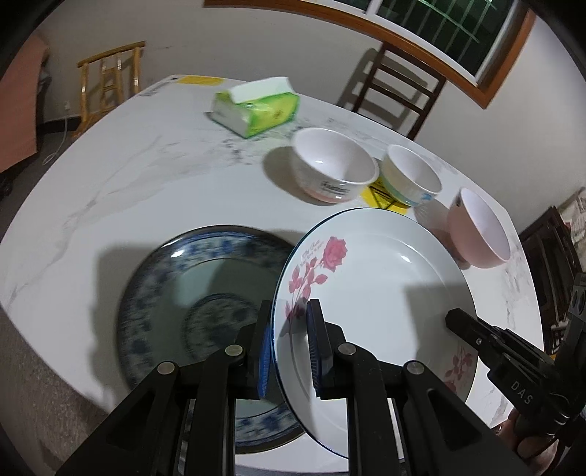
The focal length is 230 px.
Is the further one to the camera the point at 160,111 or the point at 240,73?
the point at 240,73

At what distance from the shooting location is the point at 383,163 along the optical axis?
12.51 inches

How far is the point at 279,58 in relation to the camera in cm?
77.8

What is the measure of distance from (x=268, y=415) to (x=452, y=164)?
154.3cm

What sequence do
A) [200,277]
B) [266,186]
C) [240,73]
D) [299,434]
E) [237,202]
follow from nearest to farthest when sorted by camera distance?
1. [299,434]
2. [200,277]
3. [237,202]
4. [266,186]
5. [240,73]

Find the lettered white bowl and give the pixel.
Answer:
(333, 170)

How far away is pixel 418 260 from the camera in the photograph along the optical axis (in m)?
0.169

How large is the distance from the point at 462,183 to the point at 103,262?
0.803m

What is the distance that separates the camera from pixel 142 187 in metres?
0.238

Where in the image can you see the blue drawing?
(410, 174)

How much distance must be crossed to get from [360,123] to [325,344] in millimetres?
554

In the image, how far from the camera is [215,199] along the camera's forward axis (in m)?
0.256

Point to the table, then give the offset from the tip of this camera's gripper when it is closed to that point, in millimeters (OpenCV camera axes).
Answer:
(146,190), offset (-185, -109, 106)

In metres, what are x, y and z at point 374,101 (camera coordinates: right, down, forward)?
(0.421, -0.751, 0.911)

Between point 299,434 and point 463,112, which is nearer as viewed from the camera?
point 299,434

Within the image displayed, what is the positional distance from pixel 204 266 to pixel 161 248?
4.4 centimetres

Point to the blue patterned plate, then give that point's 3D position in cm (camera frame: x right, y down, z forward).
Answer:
[190, 293], at (-8.9, 3.9, 18.3)

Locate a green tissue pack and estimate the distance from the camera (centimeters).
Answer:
(256, 108), 30.0 centimeters

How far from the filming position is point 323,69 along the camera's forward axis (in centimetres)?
81.1

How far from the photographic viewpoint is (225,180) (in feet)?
0.898

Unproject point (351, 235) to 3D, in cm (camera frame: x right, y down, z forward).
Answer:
(4.1, -0.9, 15.4)

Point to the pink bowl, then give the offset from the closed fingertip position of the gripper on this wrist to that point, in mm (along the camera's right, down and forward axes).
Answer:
(480, 234), offset (267, -55, 106)

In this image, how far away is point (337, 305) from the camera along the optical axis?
143 millimetres
